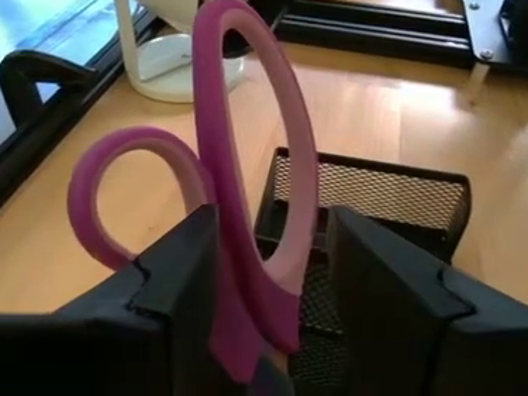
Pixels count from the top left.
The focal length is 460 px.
lateral and vertical gripper move to the scissors @ column 259, row 283:
0.3 cm left / 1.7 cm down
